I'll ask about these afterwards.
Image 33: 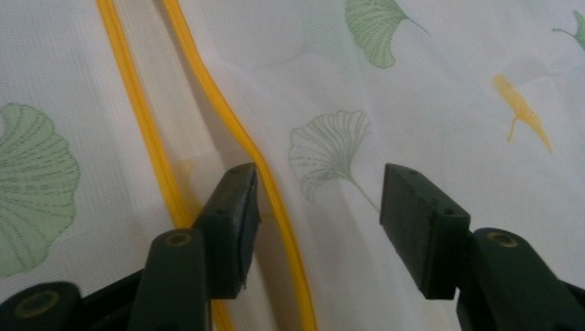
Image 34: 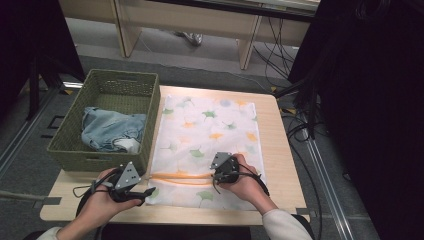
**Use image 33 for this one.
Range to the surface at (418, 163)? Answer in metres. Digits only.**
0.156

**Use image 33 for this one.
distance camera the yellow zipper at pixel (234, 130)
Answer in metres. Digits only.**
0.123

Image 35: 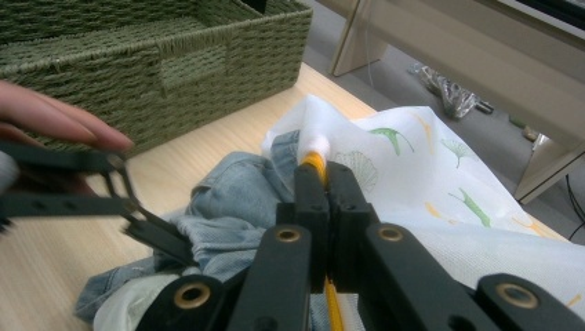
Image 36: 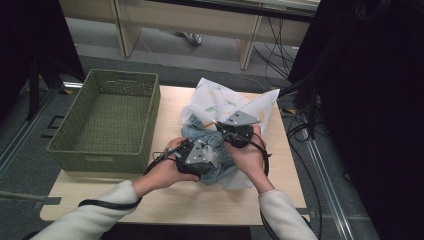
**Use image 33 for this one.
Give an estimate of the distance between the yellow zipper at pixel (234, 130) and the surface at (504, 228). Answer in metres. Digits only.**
0.159

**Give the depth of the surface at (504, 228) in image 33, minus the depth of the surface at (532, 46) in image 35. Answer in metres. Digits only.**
-1.036

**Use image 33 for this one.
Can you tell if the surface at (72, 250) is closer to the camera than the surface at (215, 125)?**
yes

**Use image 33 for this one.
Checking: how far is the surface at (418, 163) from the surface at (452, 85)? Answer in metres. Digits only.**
0.059

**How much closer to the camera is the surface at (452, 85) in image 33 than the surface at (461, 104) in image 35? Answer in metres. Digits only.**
1.715

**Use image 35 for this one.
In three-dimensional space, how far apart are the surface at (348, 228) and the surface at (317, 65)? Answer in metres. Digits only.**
1.983

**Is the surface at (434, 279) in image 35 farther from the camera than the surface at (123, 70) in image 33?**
no

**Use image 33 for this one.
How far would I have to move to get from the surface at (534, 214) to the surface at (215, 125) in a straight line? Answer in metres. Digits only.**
0.191

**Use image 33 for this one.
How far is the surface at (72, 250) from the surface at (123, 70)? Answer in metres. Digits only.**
0.068

